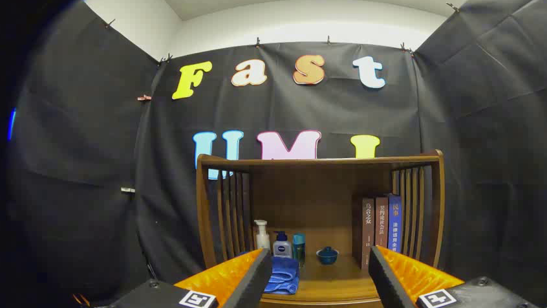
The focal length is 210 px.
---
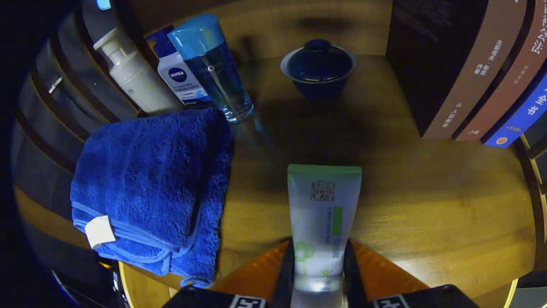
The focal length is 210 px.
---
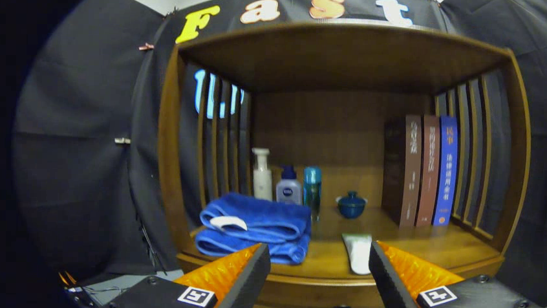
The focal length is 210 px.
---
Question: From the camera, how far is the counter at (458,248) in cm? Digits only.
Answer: 21.4

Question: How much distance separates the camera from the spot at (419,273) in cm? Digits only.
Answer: 7.2

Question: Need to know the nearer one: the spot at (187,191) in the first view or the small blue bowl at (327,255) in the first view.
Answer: small blue bowl at (327,255) in the first view

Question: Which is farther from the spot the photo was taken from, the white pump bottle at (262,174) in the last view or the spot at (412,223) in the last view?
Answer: white pump bottle at (262,174) in the last view

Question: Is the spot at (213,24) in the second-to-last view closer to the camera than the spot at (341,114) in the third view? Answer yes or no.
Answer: Yes.

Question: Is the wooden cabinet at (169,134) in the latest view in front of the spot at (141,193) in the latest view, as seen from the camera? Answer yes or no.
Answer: Yes.

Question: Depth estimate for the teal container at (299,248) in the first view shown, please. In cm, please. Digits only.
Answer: 58.7

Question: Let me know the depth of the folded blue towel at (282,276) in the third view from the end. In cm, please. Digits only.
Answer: 44.9

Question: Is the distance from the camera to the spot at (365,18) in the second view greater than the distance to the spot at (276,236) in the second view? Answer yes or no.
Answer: Yes.

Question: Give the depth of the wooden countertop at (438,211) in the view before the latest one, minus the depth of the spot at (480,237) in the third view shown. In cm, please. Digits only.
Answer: -8.1

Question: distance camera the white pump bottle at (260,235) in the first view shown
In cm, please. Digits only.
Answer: 63.3

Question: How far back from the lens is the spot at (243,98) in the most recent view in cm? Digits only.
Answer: 59.3

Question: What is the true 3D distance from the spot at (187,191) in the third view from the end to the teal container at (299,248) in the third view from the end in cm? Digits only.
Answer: 83.5

